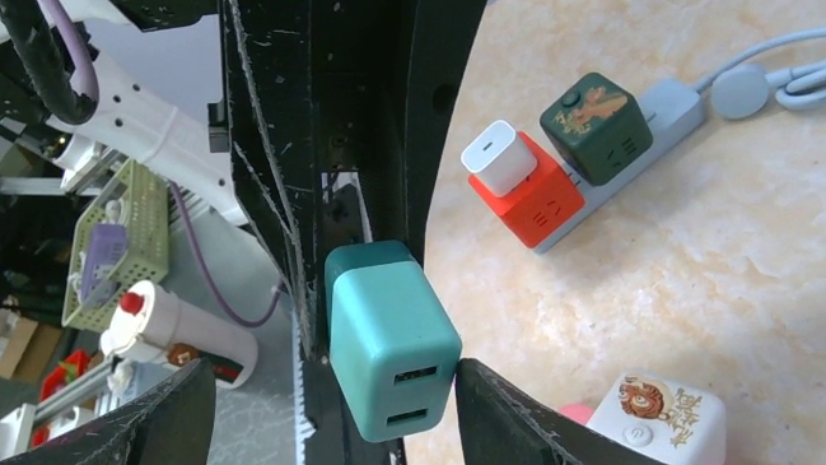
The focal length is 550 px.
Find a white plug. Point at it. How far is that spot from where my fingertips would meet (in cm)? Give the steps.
Where the fingertips would meet: at (335, 370), depth ≈ 14.9 cm
White plug: at (498, 157), depth ≈ 40.2 cm
Forward = object depth − fingertip depth = 40.2 − 14.9 = 25.3 cm
Right of the fingertips ≈ 11.2 cm
Down from the fingertips ≈ -12.1 cm
Total distance = √(forward² + right² + down²) = √(25.3² + 11.2² + (-12.1)²) = 30.2 cm
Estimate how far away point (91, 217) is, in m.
1.091
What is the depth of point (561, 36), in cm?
57.9
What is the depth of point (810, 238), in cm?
36.3
